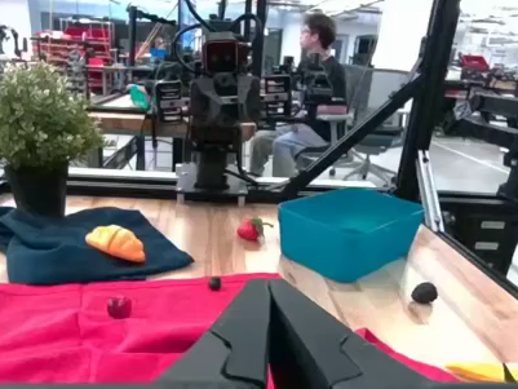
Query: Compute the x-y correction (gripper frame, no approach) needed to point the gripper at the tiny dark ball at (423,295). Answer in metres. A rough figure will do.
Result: Right: 0.20 metres, down: 0.18 metres
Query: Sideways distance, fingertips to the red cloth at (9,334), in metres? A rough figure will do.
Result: Left: 0.21 metres
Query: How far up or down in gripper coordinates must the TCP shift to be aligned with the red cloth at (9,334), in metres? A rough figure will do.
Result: Down: 0.16 metres
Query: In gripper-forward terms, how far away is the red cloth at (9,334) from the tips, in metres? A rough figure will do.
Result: About 0.22 metres
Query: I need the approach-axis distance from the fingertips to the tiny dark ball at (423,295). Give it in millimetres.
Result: About 318 millimetres
